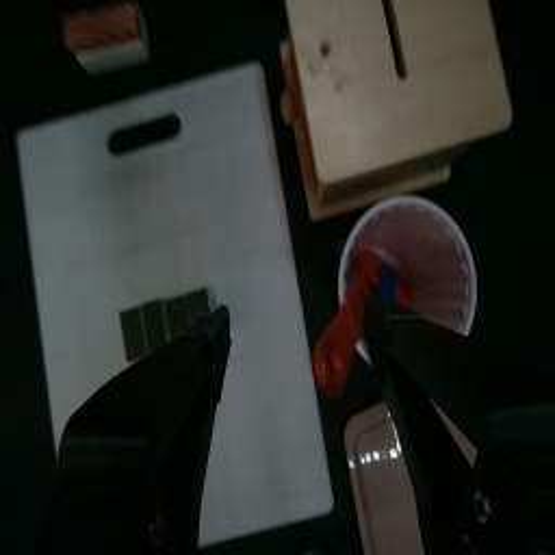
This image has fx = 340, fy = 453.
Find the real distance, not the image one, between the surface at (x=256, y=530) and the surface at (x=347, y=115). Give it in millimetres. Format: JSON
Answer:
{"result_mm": 314}
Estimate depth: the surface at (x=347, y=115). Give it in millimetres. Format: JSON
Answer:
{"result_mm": 270}
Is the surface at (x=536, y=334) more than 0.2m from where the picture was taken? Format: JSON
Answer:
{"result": true}
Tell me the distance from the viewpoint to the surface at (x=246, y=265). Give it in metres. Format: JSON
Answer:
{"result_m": 0.369}
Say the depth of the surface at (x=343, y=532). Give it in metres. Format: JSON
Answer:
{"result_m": 0.349}
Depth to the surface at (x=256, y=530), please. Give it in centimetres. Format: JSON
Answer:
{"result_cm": 35.0}
